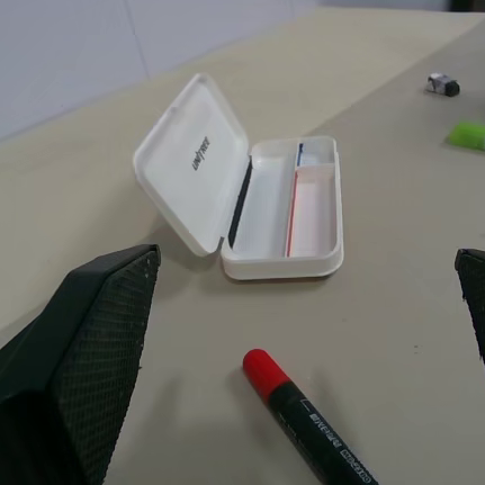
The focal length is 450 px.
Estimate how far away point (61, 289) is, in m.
0.072
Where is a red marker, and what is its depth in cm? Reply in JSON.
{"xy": [332, 460], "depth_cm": 17.3}
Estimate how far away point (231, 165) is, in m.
0.360
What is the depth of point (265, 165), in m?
0.404
